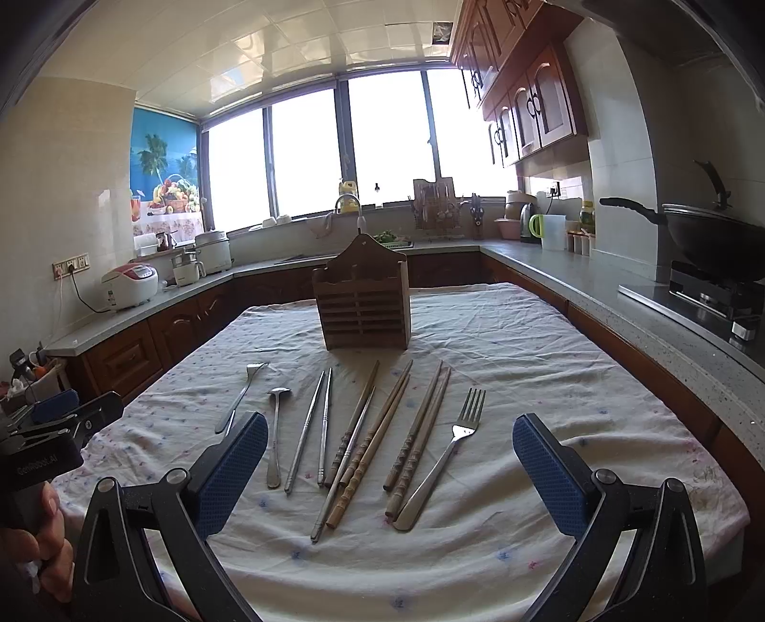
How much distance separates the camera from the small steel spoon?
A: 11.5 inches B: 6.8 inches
A
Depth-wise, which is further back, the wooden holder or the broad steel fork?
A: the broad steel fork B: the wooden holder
B
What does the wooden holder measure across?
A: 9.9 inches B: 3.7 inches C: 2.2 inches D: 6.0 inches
D
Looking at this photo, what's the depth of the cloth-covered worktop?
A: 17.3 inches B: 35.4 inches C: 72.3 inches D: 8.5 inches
A
